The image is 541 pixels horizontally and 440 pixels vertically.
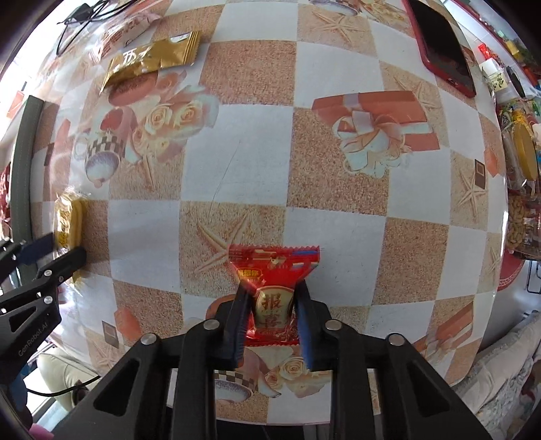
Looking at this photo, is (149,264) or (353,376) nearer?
(353,376)

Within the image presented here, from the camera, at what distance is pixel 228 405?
6.69 inches

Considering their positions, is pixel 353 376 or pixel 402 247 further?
pixel 402 247

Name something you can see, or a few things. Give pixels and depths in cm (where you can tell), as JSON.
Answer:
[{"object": "red case", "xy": [443, 47]}, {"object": "red candy packet", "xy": [274, 290], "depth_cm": 10.0}]

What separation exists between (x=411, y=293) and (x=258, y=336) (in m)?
0.149

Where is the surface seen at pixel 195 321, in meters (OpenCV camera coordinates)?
(-0.068, 0.079, 0.163)

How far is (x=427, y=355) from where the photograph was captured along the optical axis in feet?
0.560

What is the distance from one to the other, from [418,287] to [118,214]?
0.956 feet

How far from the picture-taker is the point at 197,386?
1.83 inches

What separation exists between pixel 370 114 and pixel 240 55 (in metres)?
0.127

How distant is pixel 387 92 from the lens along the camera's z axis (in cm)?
14.0

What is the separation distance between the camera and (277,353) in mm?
165

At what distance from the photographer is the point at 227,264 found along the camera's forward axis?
0.517 ft

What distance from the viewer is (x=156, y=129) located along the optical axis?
146 millimetres

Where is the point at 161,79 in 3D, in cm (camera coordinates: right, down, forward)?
(-10.7, -14.6, 14.0)

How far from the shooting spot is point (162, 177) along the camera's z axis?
0.495 ft

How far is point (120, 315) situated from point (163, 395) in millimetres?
168
